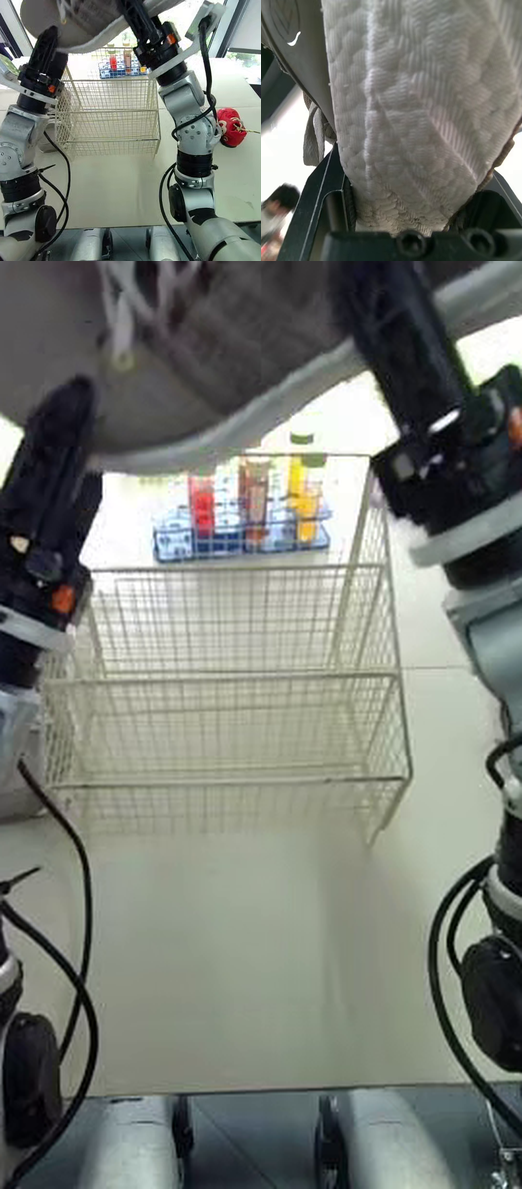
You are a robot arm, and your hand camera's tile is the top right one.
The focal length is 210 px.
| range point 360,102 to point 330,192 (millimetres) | 29 |
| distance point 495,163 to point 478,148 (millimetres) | 7 |
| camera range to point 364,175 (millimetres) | 63 |
